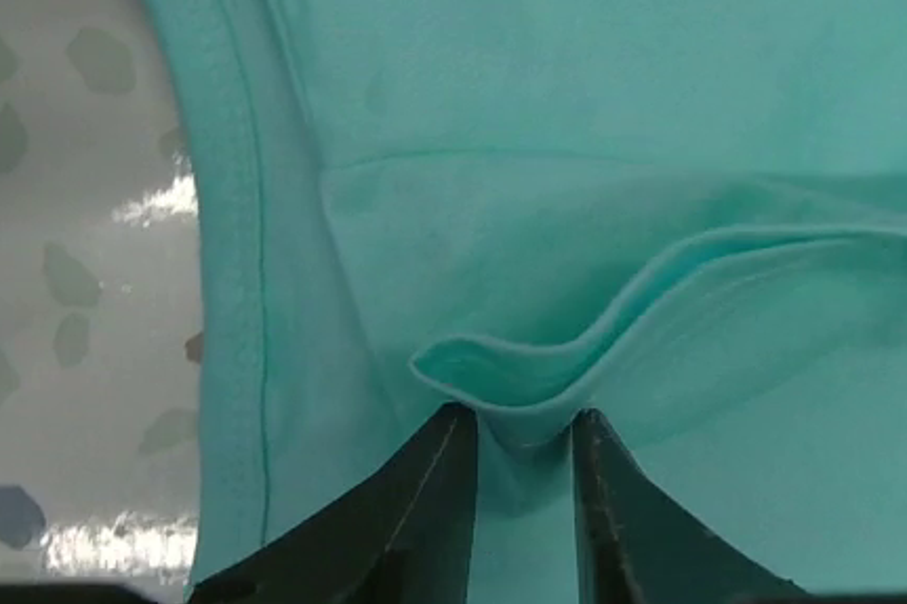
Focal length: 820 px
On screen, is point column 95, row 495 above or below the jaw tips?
Below
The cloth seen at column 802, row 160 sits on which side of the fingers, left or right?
Right
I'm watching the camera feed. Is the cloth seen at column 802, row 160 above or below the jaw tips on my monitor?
Above
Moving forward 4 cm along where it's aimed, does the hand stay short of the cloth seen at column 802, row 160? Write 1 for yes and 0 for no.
1
